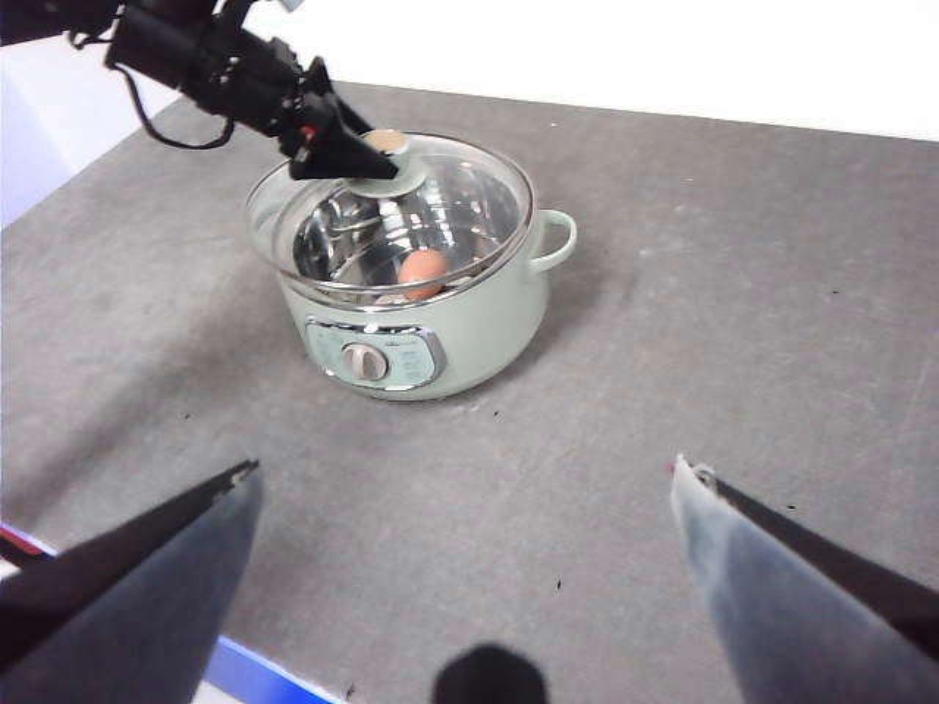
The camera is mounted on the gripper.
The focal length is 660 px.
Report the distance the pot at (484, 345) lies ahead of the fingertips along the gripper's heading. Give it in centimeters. Roughly 39.9 cm.
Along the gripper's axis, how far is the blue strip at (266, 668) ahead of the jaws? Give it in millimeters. Roughly 241 mm.
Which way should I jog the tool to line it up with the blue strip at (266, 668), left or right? Left.
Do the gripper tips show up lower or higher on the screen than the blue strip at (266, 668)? Higher.
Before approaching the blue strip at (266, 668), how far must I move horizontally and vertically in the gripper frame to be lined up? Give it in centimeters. 15.1 cm to the left / 30.7 cm down.
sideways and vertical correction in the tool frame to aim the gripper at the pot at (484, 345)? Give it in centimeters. 0.4 cm to the right / 12.3 cm down.
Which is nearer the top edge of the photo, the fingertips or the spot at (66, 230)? The spot at (66, 230).
